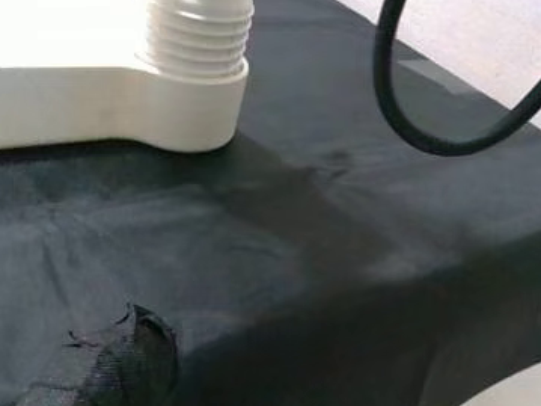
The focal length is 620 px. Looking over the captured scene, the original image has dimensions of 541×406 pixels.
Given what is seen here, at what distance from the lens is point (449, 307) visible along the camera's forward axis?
0.849 feet

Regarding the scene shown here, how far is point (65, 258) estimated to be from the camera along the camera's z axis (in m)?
0.211

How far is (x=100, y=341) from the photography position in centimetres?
8.7

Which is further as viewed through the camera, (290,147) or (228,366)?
(290,147)

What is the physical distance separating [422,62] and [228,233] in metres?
0.283

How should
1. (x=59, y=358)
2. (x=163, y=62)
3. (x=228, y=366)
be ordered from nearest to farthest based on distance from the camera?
1. (x=59, y=358)
2. (x=228, y=366)
3. (x=163, y=62)

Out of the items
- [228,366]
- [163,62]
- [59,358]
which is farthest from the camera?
[163,62]

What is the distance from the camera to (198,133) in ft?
0.931

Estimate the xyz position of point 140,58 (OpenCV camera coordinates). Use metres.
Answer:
(-0.056, -0.063, 0.280)

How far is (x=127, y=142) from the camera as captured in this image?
0.281m

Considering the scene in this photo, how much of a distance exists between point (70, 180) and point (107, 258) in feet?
0.160

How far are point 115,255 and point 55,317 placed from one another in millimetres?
35

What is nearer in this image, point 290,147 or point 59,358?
point 59,358

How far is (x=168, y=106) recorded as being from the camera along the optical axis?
0.276 m

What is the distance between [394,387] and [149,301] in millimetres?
114

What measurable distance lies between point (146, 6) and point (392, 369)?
181 millimetres

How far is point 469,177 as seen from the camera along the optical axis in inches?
13.21

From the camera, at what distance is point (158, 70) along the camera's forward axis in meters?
0.273

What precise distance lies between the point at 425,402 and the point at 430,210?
0.091 m

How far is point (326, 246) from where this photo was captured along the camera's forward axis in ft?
0.821

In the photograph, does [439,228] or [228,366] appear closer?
[228,366]

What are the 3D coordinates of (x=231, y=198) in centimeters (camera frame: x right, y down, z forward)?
(-1.6, -0.1, 26.3)

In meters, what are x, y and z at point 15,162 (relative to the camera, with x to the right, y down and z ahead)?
(-0.099, -0.015, 0.251)
